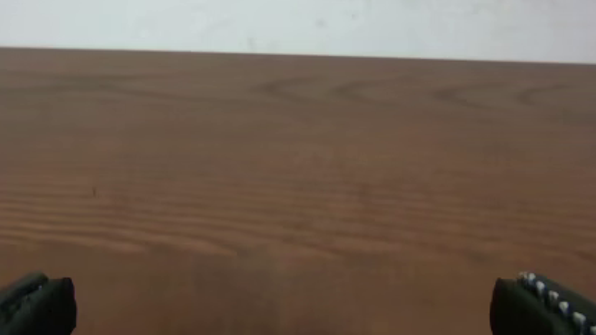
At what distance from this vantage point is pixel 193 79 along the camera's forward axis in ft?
1.775

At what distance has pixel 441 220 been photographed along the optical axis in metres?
0.362

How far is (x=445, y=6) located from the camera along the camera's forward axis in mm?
570

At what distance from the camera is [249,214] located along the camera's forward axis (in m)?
0.360

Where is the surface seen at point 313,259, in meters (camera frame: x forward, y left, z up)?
(0.326, -0.010, -0.063)

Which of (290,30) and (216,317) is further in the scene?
(290,30)

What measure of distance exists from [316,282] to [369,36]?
14.98 inches

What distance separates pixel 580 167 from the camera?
1.396ft

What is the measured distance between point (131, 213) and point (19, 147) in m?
0.153

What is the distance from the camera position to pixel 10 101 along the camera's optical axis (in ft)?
1.598

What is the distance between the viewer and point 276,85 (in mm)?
534

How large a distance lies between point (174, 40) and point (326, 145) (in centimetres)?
28.6

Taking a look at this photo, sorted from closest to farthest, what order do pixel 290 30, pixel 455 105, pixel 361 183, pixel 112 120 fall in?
pixel 361 183
pixel 112 120
pixel 455 105
pixel 290 30

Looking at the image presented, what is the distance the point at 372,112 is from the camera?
1.613 ft

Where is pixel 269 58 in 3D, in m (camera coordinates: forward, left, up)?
(0.597, 0.038, 0.142)

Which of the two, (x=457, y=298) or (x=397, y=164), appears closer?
(x=457, y=298)

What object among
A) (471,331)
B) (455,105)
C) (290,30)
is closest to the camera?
(471,331)

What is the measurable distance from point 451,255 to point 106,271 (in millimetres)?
236

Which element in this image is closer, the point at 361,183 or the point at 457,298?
the point at 457,298

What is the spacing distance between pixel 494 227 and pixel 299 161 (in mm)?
166

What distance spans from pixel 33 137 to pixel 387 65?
0.410m

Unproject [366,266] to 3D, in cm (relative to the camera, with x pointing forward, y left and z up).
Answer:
(32.4, -4.6, -6.7)

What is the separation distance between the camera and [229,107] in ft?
1.618
